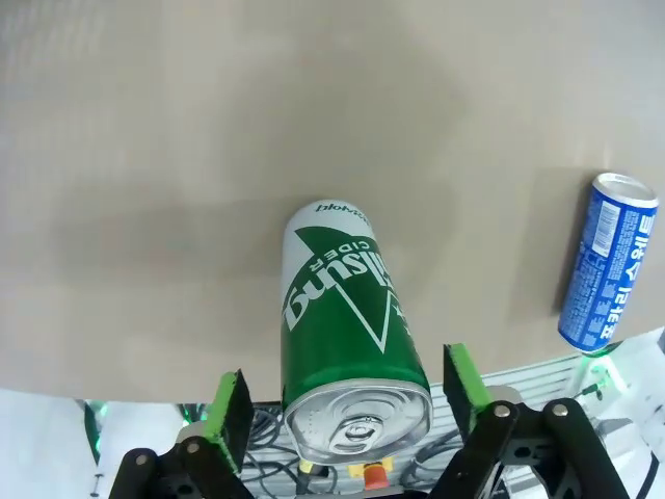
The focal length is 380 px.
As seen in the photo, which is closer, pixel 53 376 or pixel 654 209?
pixel 654 209

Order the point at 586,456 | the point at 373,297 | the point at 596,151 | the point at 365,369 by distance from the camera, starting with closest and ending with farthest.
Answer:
the point at 586,456 < the point at 365,369 < the point at 373,297 < the point at 596,151

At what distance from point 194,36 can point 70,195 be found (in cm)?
12.9

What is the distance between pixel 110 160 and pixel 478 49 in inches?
8.79

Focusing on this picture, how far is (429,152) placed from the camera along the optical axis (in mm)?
210

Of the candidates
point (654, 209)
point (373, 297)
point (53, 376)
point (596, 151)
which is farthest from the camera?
point (53, 376)

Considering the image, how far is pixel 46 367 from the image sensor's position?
0.276 metres

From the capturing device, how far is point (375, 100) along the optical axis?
0.192 metres

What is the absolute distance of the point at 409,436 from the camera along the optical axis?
0.120 m

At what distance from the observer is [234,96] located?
185 mm

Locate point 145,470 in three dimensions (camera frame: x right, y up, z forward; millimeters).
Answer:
(-52, -60, 84)

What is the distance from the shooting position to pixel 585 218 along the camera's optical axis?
24.2cm

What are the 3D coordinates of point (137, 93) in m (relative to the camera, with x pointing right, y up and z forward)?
(-0.109, 0.090, 0.176)

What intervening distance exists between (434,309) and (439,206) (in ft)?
0.272

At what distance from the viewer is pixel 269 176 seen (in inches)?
8.26

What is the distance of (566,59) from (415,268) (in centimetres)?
17.4

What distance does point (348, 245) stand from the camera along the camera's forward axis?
168 millimetres

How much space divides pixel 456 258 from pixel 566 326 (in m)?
0.119

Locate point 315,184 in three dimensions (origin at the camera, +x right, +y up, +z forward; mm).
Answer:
(-11, 41, 215)

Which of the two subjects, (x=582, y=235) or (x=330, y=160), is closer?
(x=330, y=160)

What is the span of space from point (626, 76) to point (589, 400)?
62.5 cm

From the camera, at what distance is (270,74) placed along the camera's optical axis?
181mm

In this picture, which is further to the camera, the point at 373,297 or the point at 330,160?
the point at 330,160
